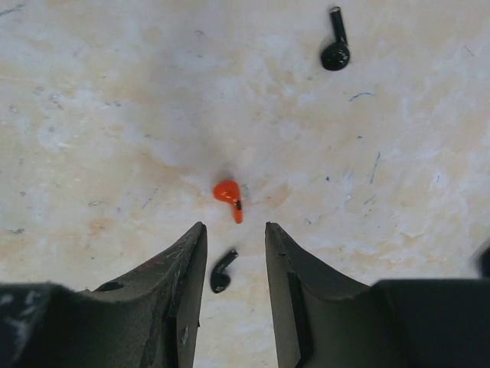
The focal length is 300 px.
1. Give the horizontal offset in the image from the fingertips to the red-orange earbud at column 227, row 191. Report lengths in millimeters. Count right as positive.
-7
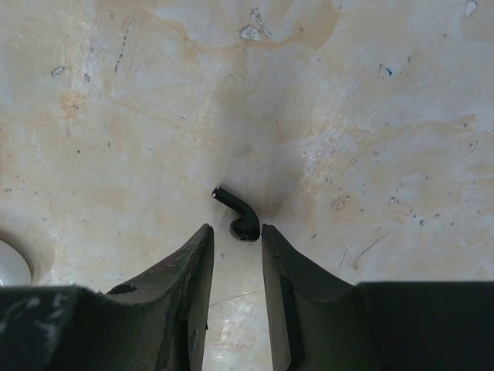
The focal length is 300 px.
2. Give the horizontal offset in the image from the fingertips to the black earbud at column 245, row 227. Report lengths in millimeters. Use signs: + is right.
+3
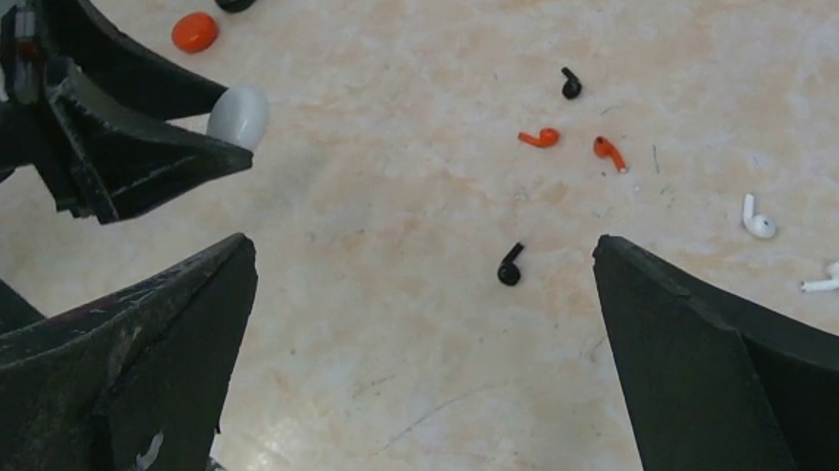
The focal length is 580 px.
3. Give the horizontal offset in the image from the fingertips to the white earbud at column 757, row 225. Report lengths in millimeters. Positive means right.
+208
